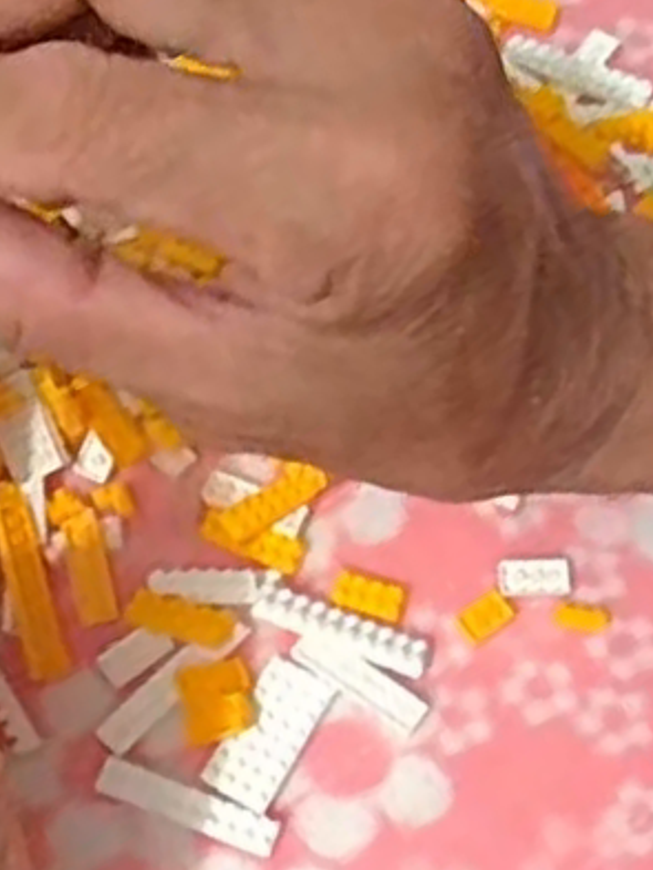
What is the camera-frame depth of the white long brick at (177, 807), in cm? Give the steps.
Opposite edges: (99, 770), (275, 843)
True size across the view ≈ 4.1 cm
Size in the image = √((275 − 99)² + (843 − 770)²) = 191 px
Focal length ≈ 1380 px
Depth = focal length × true size ÷ size in the image = 1380 × 4.1 ÷ 191 = 29.6 cm
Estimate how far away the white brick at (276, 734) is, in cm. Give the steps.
Opposite edges: (308, 669), (229, 801)
True size across the view ≈ 3.3 cm
Size in the image = √((308 − 229)² + (801 − 669)²) = 154 px
Depth = focal length × true size ÷ size in the image = 1380 × 3.3 ÷ 154 = 29.6 cm
